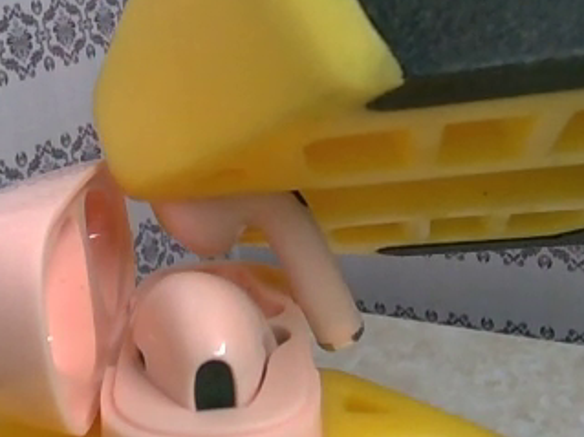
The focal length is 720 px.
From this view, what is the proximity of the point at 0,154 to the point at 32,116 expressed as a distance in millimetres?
52

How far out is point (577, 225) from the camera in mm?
100

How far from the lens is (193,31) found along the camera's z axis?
0.218ft

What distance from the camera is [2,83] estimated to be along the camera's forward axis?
625 millimetres

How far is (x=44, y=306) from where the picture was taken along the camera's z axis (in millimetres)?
61

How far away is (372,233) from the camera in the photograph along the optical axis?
0.103 meters

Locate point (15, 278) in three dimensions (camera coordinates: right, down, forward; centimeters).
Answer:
(-2.3, 0.5, 6.0)

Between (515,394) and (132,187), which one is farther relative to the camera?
(515,394)

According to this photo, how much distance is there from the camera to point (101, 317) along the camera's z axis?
7.6cm

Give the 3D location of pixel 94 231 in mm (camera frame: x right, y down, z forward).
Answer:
(-23, 1, 83)

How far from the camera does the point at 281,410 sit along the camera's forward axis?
63 mm

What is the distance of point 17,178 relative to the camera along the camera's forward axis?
65.1 centimetres

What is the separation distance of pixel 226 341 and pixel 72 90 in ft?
2.246

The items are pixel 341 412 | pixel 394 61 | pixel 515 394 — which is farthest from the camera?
pixel 515 394

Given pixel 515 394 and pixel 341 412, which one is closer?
pixel 341 412

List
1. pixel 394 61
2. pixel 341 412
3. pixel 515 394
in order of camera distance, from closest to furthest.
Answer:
1. pixel 394 61
2. pixel 341 412
3. pixel 515 394

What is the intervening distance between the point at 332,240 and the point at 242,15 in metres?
0.050

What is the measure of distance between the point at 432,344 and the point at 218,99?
2.223 ft

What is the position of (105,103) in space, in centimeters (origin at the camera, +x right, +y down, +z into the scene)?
(-2.1, -1.3, 7.9)

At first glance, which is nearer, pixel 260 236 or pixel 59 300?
pixel 59 300

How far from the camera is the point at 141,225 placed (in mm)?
813
